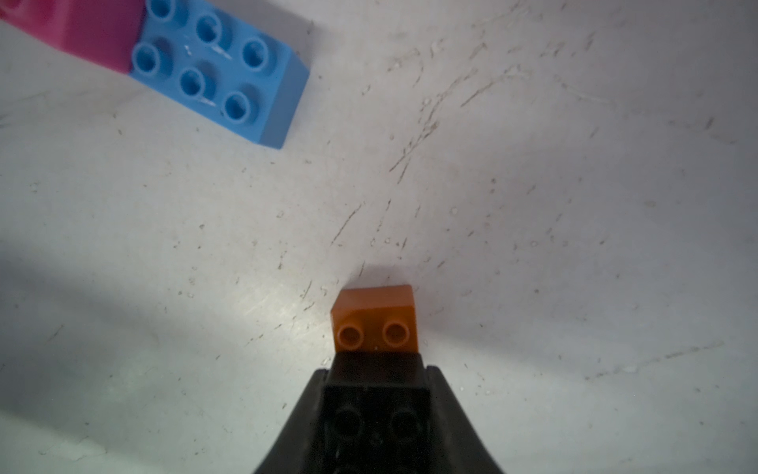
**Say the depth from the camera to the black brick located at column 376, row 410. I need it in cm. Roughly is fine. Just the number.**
8

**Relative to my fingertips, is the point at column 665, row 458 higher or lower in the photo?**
lower

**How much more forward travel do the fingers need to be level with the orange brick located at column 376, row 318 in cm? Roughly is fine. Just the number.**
1

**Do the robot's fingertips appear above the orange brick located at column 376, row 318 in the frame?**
no

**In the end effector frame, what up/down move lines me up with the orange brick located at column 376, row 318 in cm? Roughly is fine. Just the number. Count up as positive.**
+2

